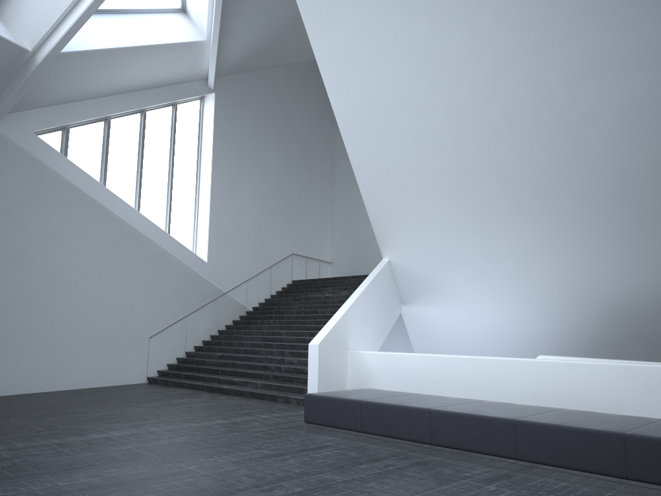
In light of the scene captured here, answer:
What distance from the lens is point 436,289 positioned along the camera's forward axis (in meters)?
16.8

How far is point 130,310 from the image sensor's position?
15922 millimetres

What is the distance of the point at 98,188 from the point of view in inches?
599

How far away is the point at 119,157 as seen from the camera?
16670mm

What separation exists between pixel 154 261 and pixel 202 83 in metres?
6.38

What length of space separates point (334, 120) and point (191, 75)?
33.7 feet

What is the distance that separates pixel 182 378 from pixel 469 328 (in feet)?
27.9

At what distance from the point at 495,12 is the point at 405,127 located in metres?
3.66

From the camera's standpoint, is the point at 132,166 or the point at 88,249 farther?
the point at 132,166

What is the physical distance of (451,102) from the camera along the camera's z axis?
1123cm

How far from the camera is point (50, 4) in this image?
1106 cm

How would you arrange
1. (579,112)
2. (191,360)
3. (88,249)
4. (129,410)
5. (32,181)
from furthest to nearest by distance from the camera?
(191,360), (88,249), (32,181), (129,410), (579,112)

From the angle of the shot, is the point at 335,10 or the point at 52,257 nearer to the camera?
the point at 335,10

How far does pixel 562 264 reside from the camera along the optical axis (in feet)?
41.5

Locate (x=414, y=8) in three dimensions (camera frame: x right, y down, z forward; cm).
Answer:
(148, -425, 1017)

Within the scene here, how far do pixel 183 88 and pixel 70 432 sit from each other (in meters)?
12.7

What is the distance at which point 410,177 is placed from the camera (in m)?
13.8

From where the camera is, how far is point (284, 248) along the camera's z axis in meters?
23.0

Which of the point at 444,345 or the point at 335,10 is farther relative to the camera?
the point at 444,345

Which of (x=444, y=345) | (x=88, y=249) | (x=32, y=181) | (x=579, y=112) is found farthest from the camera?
(x=444, y=345)

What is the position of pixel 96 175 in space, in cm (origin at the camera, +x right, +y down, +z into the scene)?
(-650, -202, 1590)

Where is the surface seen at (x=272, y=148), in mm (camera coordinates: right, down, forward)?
(-2282, -3914, 22613)

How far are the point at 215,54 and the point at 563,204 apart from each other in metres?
11.0
